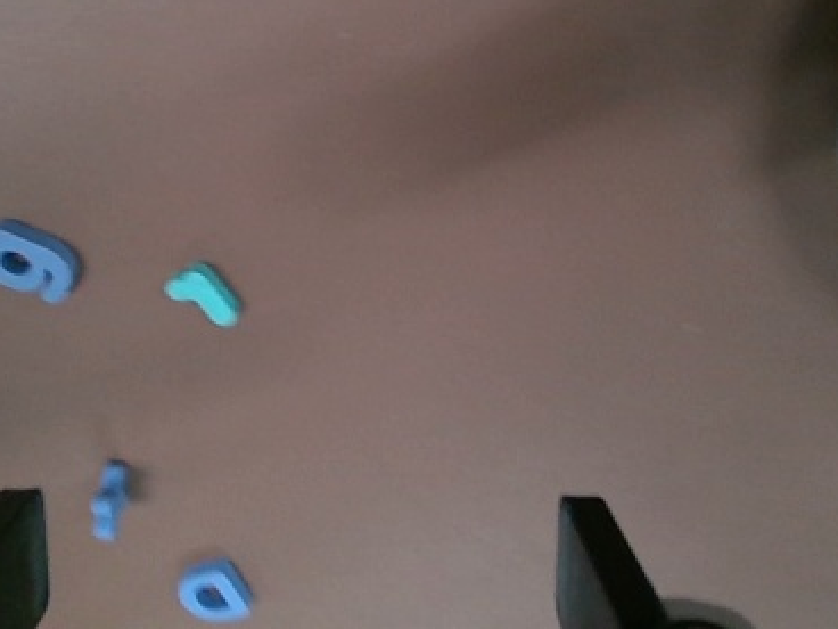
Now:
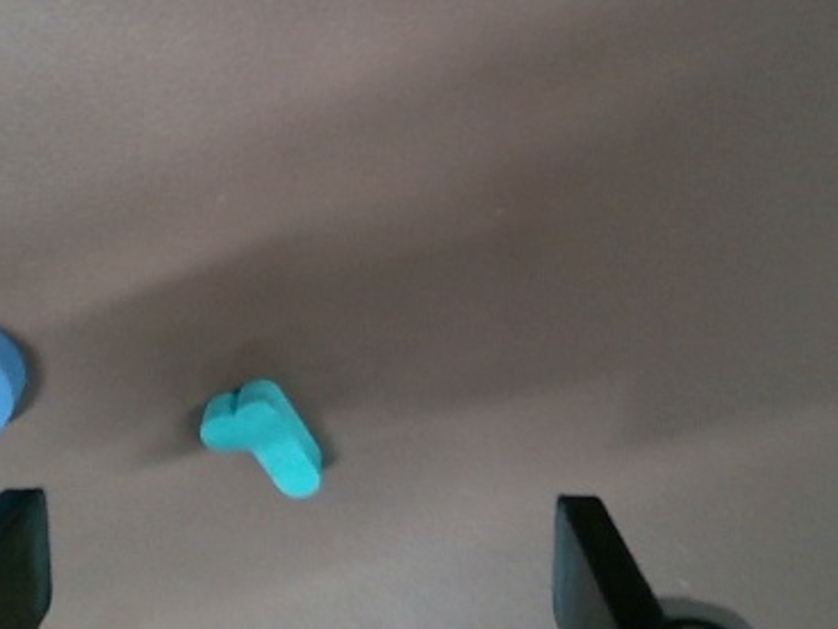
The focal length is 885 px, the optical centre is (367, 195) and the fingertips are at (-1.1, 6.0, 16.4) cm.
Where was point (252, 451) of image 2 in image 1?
[196, 301]
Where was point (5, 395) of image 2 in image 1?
[68, 276]
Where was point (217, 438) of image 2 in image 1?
[176, 294]
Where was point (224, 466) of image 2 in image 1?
[181, 308]
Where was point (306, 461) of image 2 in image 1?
[227, 307]
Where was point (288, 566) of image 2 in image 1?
[228, 369]
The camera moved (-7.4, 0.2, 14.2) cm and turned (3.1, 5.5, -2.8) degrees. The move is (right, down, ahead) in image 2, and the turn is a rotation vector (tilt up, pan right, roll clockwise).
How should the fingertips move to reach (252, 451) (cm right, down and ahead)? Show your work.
In image 1: (196, 301)
Lens distortion: small
Without the rotation = (196, 301) rotated by (-3.1, -5.5, 2.8) degrees = (98, 342)
Parallax in x = 98 - 252 = -154 px
Pixels from centre = 98 - 367 = -269 px
Depth = (focal length * move right - pixels from centre * move ahead) / parallax = (885 * (-7.4) - (-269) * 14.2) / (-154) = (-6549 - (-3819.8)) / (-154) = -2729.2 / (-154) = 17.7 cm
Right of the camera = (x - centre x) * depth / focal length = (252 - 367) * 17.7 / 885 = -2.3 cm
Down from the camera = (y - centre y) * depth / focal length = (451 - 195) * 17.7 / 885 = 5.1 cm
Offset = (right, down, depth) - fingertips = (-2.3, 5.1, 17.7) - (-1.1, 6.0, 16.4) = (-1.2, -0.9, 1.3) cm
If I closed now, would that point be between the fingertips? maybe
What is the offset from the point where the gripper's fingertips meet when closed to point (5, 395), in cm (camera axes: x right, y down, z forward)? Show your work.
In image 1: (68, 276)
Lens distortion: small
Without the rotation = (68, 276) rotated by (-3.1, -5.5, 2.8) degrees = (-37, 311)
Parallax in y = 311 - 395 = -84 px
Pixels from centre = 311 - 195 = 116 px
Depth = (focal length * move down - pixels from centre * move ahead) / parallax = (885 * 0.2 - 116 * 14.2) / (-84) = (177 - 1647.2) / (-84) = -1470.2 / (-84) = 17.5 cm
Right of the camera = (x - centre x) * depth / focal length = (5 - 367) * 17.5 / 885 = -7.2 cm
Down from the camera = (y - centre y) * depth / focal length = (395 - 195) * 17.5 / 885 = 4.0 cm
Offset = (right, down, depth) - fingertips = (-7.2, 4.0, 17.5) - (-1.1, 6.0, 16.4) = (-6.1, -2.0, 1.1) cm
If I closed now, would that point be between the fingertips? no
